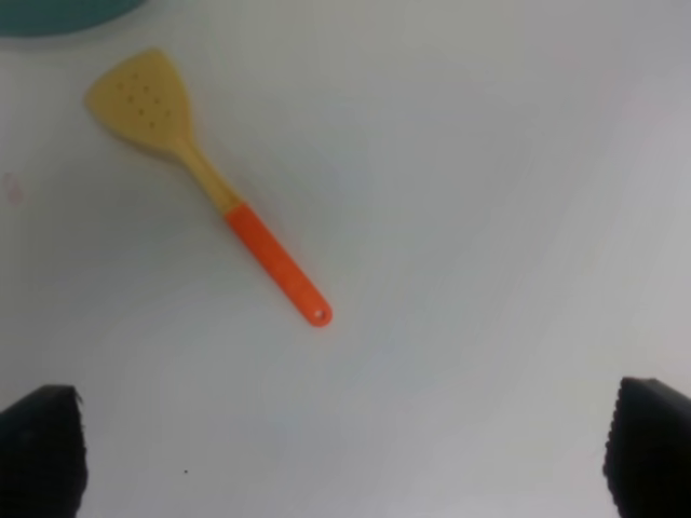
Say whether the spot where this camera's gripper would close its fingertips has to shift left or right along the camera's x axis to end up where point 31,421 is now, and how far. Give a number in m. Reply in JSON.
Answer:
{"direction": "left", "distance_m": 0.049}

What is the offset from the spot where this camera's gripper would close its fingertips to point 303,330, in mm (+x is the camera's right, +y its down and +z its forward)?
(-25, 7, 219)

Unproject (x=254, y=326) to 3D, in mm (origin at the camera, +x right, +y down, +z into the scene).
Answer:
(-48, 34, 337)

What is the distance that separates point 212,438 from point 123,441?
4.2cm

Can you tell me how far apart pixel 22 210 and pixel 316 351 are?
16.6cm

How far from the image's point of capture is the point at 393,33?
376mm

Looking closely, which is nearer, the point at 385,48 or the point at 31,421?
the point at 31,421

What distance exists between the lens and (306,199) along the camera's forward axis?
0.352 m

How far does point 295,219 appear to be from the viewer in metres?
0.350

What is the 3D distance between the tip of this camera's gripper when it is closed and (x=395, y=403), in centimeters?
22.3

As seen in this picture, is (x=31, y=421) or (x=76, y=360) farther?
(x=76, y=360)

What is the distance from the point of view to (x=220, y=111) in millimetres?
357

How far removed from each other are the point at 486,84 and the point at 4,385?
0.976 feet

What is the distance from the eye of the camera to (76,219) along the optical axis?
1.113 feet

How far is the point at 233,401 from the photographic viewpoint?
1.083 feet

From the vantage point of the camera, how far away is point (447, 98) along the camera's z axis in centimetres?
37.1

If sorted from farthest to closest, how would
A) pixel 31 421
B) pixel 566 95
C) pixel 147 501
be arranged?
pixel 566 95, pixel 147 501, pixel 31 421

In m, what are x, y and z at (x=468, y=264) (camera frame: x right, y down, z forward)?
(0.065, 0.003, 0.355)

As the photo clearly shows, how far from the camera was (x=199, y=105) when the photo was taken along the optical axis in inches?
14.03

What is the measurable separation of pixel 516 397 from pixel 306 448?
0.367ft

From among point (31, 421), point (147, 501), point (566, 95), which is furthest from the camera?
point (566, 95)

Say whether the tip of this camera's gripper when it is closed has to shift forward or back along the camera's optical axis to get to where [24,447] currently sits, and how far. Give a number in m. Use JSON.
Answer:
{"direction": "back", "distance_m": 0.026}

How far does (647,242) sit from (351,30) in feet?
0.666

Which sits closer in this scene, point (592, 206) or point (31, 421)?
point (31, 421)

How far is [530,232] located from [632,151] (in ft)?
0.257

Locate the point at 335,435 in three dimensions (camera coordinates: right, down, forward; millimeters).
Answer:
(-6, 88, 332)

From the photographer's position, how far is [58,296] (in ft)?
1.086
